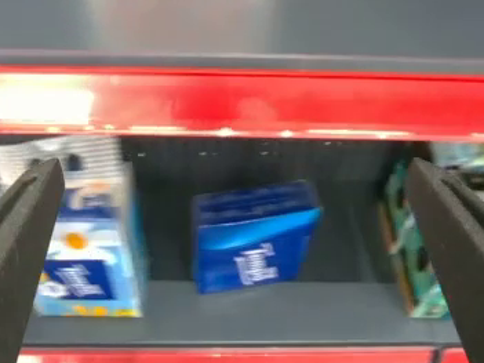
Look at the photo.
Report the depth value at the blue tissue pack. ~54.3 centimetres
Determine the physical width of the blue tissue pack. ~15.4 centimetres
